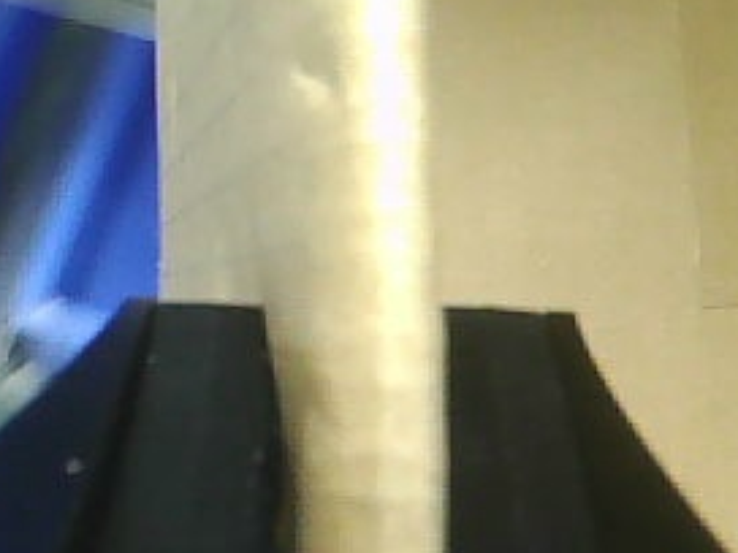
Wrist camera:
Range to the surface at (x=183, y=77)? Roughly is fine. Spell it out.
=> one hundred sixty-one millimetres
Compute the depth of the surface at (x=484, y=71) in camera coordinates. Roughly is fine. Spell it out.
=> three hundred twenty-five millimetres
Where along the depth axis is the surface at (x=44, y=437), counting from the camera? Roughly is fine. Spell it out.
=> eighty-eight millimetres
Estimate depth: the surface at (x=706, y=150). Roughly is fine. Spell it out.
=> three hundred thirty-nine millimetres
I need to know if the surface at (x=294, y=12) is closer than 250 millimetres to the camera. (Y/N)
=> Y
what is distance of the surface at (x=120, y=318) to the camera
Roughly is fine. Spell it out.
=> one hundred eight millimetres
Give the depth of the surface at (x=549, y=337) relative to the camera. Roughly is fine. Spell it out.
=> one hundred four millimetres
